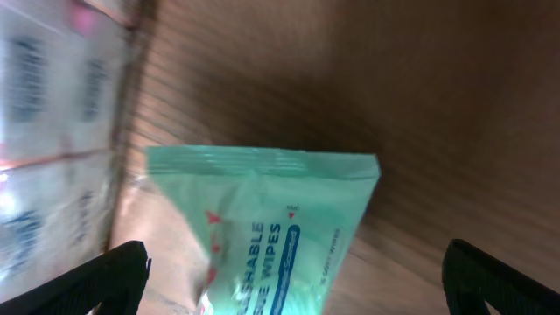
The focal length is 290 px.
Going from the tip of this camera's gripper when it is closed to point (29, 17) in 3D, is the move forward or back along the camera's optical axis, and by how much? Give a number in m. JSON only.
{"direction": "back", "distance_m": 0.020}

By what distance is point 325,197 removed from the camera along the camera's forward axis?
0.10 m

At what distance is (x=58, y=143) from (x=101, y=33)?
4.1cm

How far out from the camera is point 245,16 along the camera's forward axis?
0.385 feet

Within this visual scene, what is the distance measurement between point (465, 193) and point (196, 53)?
0.13 meters

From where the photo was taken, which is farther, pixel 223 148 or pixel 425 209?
pixel 425 209

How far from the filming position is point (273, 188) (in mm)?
99

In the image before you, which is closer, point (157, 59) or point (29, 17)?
point (29, 17)

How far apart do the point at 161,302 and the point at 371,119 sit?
0.458ft

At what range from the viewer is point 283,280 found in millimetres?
95

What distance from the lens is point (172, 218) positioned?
0.451 ft

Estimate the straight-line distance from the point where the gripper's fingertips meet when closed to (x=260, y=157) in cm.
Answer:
3.6

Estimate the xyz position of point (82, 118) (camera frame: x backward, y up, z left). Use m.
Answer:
(-0.103, 0.014, 0.073)

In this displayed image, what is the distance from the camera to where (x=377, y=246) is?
5.25 inches

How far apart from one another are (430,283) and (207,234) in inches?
4.41

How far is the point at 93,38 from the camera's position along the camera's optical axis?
0.10 m

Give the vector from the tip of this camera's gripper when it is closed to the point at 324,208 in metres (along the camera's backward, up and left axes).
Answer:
(-0.006, 0.016, -0.016)

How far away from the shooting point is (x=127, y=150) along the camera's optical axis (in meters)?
0.13

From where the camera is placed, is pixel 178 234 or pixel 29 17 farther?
pixel 178 234

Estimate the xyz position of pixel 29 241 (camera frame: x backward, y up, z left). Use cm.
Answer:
(-9.5, -2.8, 8.5)

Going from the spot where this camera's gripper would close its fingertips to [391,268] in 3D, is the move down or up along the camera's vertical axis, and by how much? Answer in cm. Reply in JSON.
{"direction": "down", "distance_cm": 1.9}

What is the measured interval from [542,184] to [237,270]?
0.441 feet

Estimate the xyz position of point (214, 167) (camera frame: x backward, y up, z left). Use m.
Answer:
(-0.098, -0.003, 0.023)

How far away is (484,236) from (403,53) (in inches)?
3.57

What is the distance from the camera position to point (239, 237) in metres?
0.09
